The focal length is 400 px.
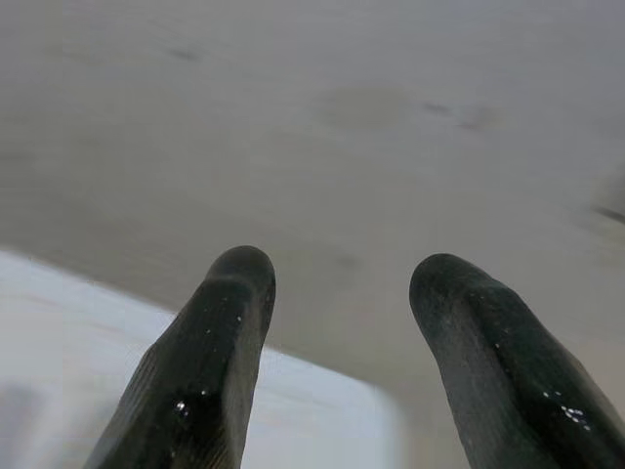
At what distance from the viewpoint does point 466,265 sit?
9.0 centimetres

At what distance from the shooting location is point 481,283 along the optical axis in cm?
7.8

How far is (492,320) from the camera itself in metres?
0.068

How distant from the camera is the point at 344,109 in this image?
1.220ft

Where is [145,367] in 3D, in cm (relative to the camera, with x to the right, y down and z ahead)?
(-2.7, 2.1, 6.2)

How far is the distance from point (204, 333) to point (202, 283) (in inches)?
0.63

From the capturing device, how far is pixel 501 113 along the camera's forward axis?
0.351 m

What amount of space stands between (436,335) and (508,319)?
0.025m

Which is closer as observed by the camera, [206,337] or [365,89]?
[206,337]

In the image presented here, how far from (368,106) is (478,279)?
315 mm

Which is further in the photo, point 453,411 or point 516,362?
point 453,411

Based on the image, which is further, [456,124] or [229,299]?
[456,124]

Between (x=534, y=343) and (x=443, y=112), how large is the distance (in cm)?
33.2

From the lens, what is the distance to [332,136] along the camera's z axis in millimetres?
386

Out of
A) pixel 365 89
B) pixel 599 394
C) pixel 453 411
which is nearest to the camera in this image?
pixel 599 394

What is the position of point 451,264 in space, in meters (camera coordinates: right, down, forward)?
(0.031, 0.007, 0.091)

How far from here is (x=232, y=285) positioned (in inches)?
2.91

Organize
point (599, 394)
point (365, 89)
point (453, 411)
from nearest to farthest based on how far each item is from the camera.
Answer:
point (599, 394) < point (453, 411) < point (365, 89)

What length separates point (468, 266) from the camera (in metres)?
0.090

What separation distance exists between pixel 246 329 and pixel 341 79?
13.13 inches

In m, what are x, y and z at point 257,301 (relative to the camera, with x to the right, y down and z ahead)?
(-0.011, 0.013, 0.078)

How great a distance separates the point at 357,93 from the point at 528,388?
0.341 meters

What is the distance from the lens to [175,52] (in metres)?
0.373
